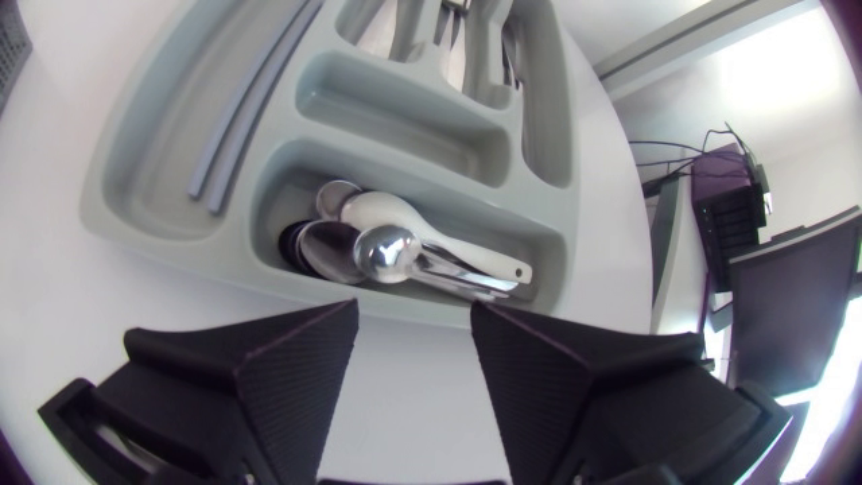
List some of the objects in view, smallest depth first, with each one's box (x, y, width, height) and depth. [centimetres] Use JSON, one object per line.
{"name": "gray chopstick", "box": [187, 3, 117, 196], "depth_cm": 12.9}
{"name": "metal spoon", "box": [298, 221, 68, 63], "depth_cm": 13.4}
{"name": "gray chopstick", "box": [207, 0, 115, 214], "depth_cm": 14.1}
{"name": "metal spoon", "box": [353, 225, 155, 75], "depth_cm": 14.6}
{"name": "metal spoon", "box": [315, 179, 47, 42], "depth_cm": 14.8}
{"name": "white plastic spoon", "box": [341, 193, 191, 91], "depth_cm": 15.6}
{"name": "gray cutlery tray", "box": [81, 0, 498, 323], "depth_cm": 18.0}

